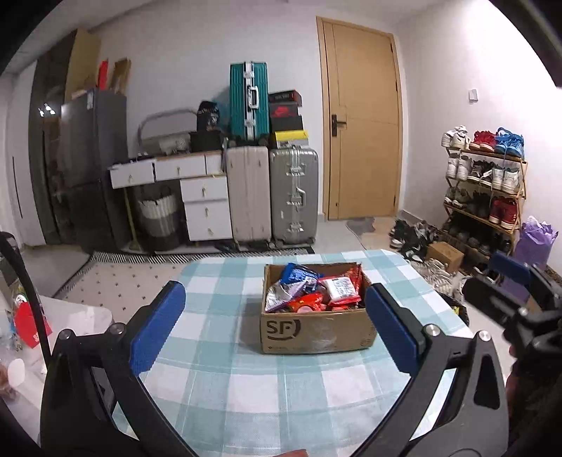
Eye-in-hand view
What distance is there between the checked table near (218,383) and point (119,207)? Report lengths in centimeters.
~203.6 cm
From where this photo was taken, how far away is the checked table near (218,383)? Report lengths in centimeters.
~27.7 cm
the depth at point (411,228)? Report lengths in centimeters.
~187.8 cm
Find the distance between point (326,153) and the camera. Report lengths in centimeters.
~221.3 cm
